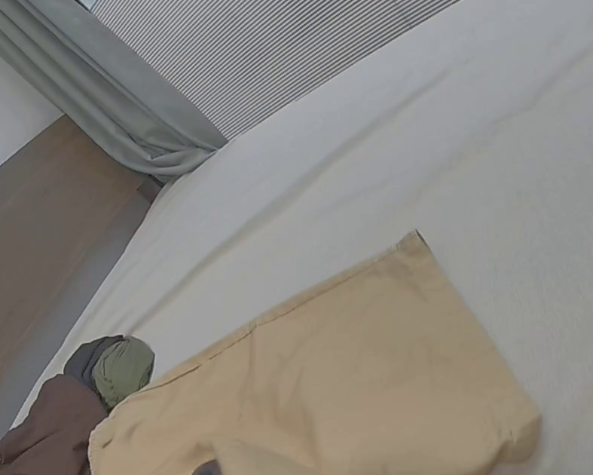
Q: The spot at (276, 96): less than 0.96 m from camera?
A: no
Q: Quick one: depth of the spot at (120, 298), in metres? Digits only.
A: 0.836
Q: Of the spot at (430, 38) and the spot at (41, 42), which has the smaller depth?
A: spot at (430, 38)
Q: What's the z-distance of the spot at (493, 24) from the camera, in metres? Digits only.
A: 0.638
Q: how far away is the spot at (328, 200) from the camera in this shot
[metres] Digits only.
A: 0.558
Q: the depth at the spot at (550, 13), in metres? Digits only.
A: 0.533
